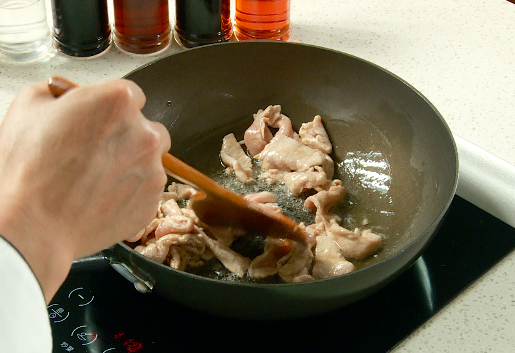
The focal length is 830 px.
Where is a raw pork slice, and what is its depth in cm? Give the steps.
Location: (236, 159)
Opposite edges: (224, 136), (248, 182)
Size in pixels = √((248 − 224)² + (182 − 136)²) = 52 px
Real size ≈ 5.0 cm
Distance from the camera = focal length × real size ÷ size in pixels = 830 × 5.0 ÷ 52 = 79.8 cm
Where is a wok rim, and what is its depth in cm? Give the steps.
Location: (357, 272)
Opposite edges: (117, 243), (457, 181)
Size in pixels = √((457 − 117)² + (243 − 181)²) = 346 px
Real size ≈ 25.8 cm
Distance from the camera = focal length × real size ÷ size in pixels = 830 × 25.8 ÷ 346 = 61.9 cm
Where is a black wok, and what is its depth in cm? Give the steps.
Location: (351, 129)
Opposite edges: (145, 114), (451, 193)
Size in pixels = √((451 − 145)² + (193 − 114)²) = 316 px
Real size ≈ 30.1 cm
Distance from the camera = focal length × real size ÷ size in pixels = 830 × 30.1 ÷ 316 = 79.1 cm
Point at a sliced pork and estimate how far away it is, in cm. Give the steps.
Location: (292, 156)
Opposite edges: (255, 155), (333, 162)
Size in pixels = √((333 − 255)² + (162 − 155)²) = 78 px
Real size ≈ 7.6 cm
Distance from the camera = focal length × real size ÷ size in pixels = 830 × 7.6 ÷ 78 = 80.9 cm
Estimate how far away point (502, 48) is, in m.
0.912
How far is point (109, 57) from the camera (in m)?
0.886
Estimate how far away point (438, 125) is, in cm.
73.7
